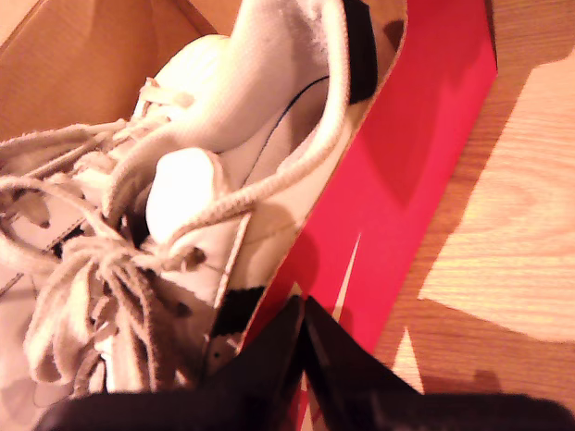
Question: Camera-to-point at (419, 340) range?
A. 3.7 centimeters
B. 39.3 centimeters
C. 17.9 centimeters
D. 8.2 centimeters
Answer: C

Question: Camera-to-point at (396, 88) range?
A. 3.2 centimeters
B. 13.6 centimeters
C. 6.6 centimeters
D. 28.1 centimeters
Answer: B

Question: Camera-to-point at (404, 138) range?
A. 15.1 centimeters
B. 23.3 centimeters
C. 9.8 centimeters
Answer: A

